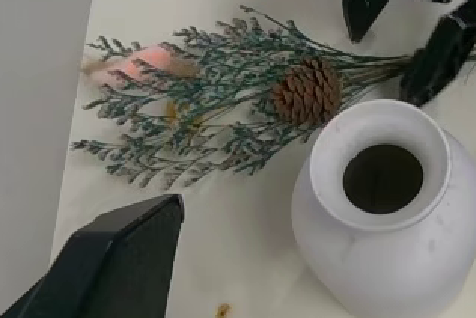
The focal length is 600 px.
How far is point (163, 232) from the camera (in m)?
0.10
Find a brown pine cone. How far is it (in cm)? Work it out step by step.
Location: (306, 98)
Edges: (273, 91), (341, 91)
Size in pixels = 341 - 273 = 68 px
Real size: about 3.7 cm
Depth = focal length * real size / size in pixels = 600 * 3.7 / 68 = 32.6 cm
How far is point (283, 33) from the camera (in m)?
0.37
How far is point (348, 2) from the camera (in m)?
0.30
